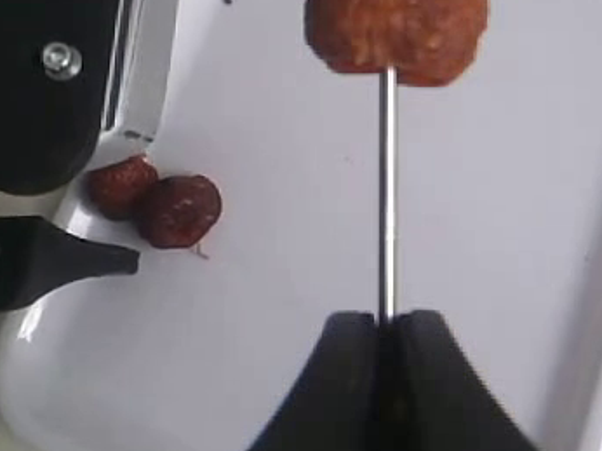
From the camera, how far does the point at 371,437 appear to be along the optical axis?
9.4 centimetres

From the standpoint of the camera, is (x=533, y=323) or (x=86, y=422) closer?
(x=533, y=323)

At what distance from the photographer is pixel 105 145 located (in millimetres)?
156

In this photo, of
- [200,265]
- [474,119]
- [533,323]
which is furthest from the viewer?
[200,265]

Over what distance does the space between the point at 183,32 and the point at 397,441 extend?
0.801 feet

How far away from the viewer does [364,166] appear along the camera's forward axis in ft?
0.924

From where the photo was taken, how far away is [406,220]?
0.891 feet

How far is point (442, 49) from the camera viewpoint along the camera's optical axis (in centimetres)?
9.6

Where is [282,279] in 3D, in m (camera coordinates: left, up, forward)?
(0.006, -0.017, 0.281)

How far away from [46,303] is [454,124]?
0.501ft

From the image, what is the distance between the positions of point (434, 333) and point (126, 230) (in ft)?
0.693

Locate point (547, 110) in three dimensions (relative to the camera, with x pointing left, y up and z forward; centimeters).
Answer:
(-7.8, 3.6, 26.4)

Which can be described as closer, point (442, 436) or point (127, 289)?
point (442, 436)

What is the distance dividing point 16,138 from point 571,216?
163 millimetres

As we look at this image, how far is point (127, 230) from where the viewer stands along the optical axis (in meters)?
0.305

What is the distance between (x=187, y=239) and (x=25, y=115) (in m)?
0.130

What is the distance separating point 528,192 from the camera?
260 mm

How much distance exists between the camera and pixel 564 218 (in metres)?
0.253

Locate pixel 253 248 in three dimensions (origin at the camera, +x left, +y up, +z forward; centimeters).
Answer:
(1.6, -0.7, 28.8)

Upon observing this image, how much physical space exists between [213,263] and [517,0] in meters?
0.135

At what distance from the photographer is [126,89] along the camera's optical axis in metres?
0.154

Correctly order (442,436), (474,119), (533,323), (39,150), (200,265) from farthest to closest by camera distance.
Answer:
1. (200,265)
2. (474,119)
3. (533,323)
4. (39,150)
5. (442,436)
